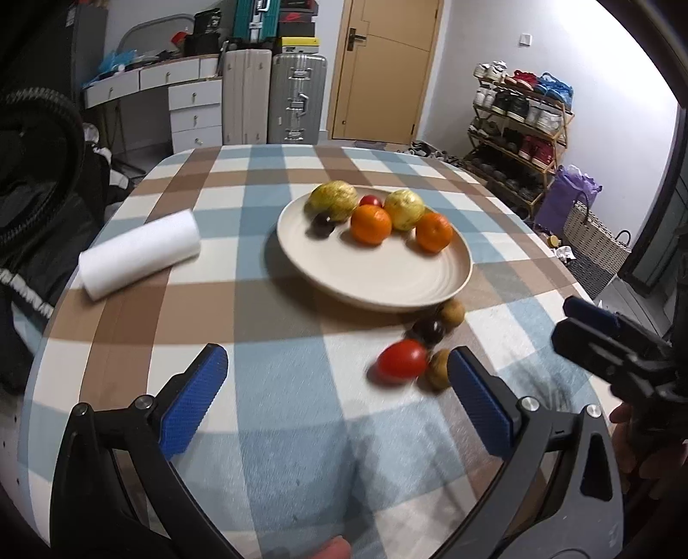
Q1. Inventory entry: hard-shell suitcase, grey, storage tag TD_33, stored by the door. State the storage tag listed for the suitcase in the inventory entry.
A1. TD_33

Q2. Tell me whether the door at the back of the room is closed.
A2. Yes, it's closed.

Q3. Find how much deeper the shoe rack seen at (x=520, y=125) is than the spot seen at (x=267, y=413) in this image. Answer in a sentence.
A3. Relative to the spot seen at (x=267, y=413), the shoe rack seen at (x=520, y=125) is further back by 1.21 m.

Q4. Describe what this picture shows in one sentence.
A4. A gripper with blue pads reaches over a table with a checked cloth, where fruit sits on and beside a pale plate, with suitcases, a door and a shoe rack in the background.

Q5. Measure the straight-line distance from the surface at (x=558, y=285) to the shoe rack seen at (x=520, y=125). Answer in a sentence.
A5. The surface at (x=558, y=285) and the shoe rack seen at (x=520, y=125) sit about 1.82 m from each other.

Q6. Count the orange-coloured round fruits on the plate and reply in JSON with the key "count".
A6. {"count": 2}

